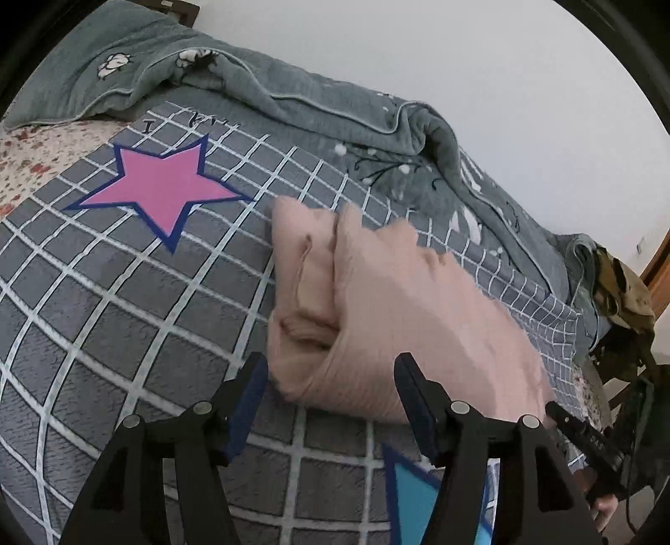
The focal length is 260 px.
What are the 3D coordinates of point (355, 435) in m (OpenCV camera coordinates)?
(0.014, 0.082, 0.132)

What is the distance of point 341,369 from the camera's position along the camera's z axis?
120 millimetres

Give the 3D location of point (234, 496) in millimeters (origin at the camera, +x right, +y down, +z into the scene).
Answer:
(-43, 92, 83)

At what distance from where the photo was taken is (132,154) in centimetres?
18.8

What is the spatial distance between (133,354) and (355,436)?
129 mm

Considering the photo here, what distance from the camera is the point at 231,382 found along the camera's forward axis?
86 mm

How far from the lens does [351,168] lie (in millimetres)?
379

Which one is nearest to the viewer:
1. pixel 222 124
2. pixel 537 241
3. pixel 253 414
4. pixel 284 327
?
pixel 253 414

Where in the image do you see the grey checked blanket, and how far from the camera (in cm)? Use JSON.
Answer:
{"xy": [125, 293], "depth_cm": 11.4}

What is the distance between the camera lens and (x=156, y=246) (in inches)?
5.80

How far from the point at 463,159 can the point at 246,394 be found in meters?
0.639

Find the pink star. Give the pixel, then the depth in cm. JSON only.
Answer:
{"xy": [163, 188], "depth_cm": 18.7}

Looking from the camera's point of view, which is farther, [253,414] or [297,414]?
[297,414]

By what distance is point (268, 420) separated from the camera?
0.116m

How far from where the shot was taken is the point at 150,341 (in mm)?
108

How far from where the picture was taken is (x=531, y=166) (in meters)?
0.621

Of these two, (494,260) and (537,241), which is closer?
(494,260)

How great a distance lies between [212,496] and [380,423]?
0.123m

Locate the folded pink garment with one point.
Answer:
[389,301]

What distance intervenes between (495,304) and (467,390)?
0.289m
